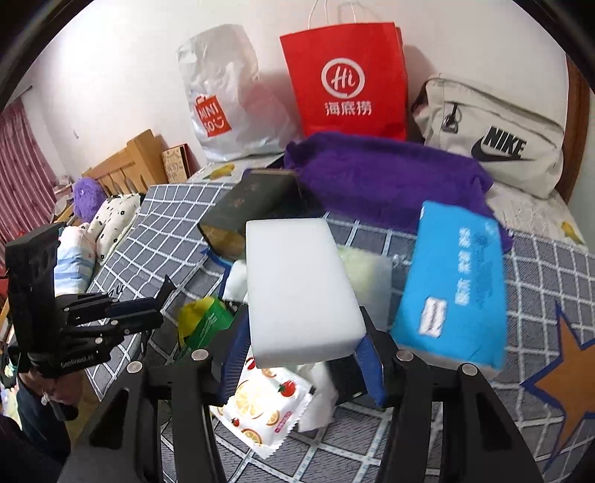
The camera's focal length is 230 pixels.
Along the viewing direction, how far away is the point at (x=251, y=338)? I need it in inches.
About 3.8 inches from the camera.
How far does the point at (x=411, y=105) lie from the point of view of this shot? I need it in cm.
Looks like 39.4 centimeters.
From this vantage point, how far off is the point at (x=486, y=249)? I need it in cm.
14.7 centimeters, roughly.
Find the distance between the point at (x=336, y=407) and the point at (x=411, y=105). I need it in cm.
~55.9 centimeters
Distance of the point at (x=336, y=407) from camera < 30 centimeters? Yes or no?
yes
